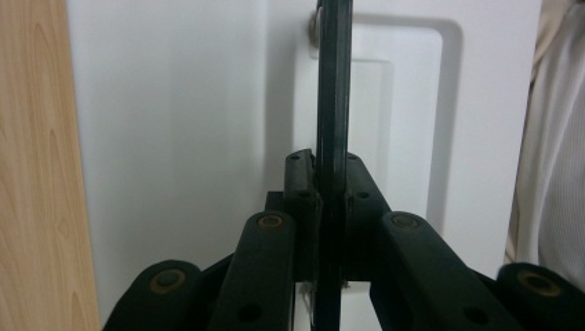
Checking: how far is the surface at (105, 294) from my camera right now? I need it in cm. Its depth is about 32.1 cm.
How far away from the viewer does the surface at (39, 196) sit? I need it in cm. Roughly 30.0 cm.
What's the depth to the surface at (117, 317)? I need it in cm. Looks like 5.0 cm.
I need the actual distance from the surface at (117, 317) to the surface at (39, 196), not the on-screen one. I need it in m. Roughly 0.338 m in a straight line.
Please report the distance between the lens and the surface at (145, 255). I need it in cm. 31.2 cm.
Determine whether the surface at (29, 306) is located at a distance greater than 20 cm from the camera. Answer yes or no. yes
